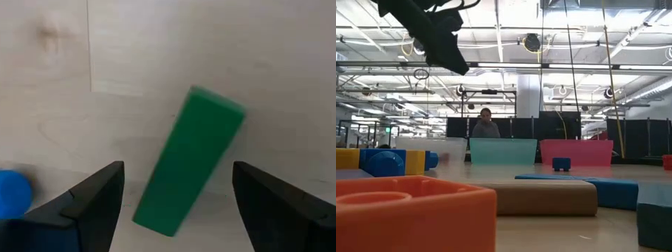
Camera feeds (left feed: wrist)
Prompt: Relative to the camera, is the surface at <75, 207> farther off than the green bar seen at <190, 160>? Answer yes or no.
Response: No

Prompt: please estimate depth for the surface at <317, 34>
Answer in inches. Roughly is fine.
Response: 4 inches or so.

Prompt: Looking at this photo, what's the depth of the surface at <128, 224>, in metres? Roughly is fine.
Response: Approximately 0.14 metres.

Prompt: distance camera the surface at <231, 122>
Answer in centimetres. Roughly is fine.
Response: Approximately 10 centimetres.

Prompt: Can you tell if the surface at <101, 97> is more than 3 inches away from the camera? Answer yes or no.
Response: Yes

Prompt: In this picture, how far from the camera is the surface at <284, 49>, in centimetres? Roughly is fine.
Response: Depth: 10 centimetres.

